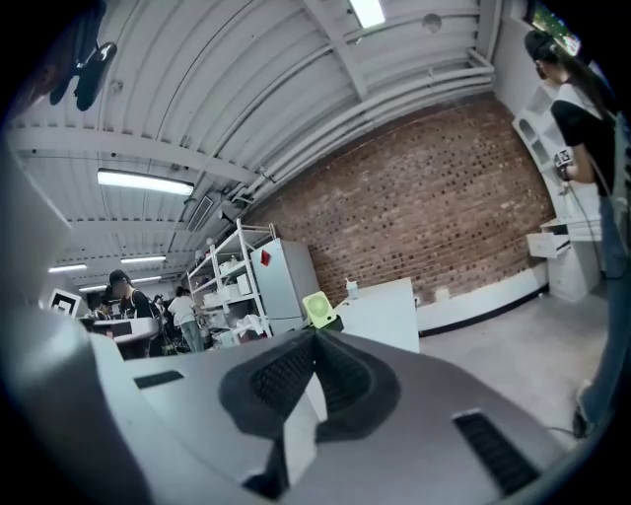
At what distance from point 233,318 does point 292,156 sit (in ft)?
8.205

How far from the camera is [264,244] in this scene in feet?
8.113

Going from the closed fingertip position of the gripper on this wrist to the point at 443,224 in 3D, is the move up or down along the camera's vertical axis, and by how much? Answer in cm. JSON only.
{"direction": "up", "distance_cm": 37.0}

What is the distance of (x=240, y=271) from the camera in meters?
2.149

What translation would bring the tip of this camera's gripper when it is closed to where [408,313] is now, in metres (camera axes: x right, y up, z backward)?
(0.467, -0.239, -0.544)

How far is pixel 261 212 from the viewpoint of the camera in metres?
2.530

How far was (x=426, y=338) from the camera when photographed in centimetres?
131.8

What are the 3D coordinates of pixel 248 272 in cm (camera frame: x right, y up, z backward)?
(-82.5, -22.0, -172.6)

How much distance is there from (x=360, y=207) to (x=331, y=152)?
91.7 cm

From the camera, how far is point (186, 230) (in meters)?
2.626

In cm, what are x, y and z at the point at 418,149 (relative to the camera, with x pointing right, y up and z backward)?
(117.0, 120.9, -130.7)

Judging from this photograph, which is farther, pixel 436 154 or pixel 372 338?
pixel 436 154

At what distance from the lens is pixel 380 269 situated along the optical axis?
163.1cm

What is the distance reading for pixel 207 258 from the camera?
238.5 cm

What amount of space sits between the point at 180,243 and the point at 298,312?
4190 mm

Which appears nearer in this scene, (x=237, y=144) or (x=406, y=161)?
(x=406, y=161)

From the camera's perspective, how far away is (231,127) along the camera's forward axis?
1.253 metres

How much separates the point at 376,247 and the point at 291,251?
0.966 meters

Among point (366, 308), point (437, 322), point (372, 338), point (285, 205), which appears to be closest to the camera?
point (372, 338)

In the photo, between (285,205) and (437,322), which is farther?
(285,205)

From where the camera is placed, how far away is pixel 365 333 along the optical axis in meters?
0.619

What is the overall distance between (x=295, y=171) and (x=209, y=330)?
354.1cm

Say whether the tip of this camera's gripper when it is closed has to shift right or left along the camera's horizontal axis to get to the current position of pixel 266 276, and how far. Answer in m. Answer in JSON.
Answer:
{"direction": "left", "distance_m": 0.561}

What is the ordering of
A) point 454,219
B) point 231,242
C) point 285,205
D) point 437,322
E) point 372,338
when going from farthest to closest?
point 285,205, point 231,242, point 437,322, point 454,219, point 372,338

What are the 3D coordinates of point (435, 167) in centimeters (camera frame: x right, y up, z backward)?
(130.6, 96.4, -124.8)

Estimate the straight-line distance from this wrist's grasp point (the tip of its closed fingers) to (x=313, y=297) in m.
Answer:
0.667

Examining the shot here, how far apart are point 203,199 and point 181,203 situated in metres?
0.622
